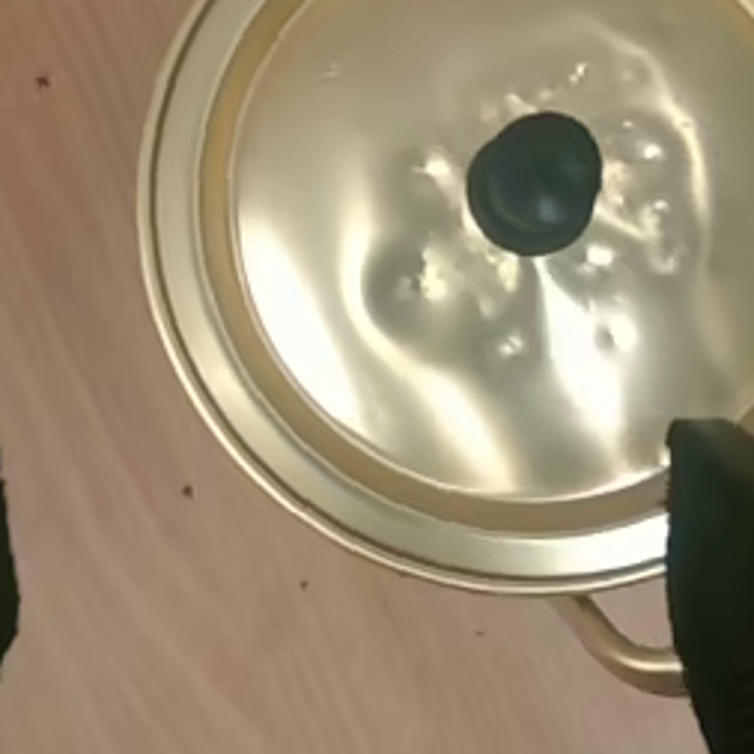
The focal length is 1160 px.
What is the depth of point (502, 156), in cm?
23.0
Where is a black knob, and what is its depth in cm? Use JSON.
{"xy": [537, 180], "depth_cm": 22.9}
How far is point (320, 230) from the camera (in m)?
0.258
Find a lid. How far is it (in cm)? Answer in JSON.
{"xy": [391, 260], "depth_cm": 25.5}
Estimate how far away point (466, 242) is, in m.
0.252
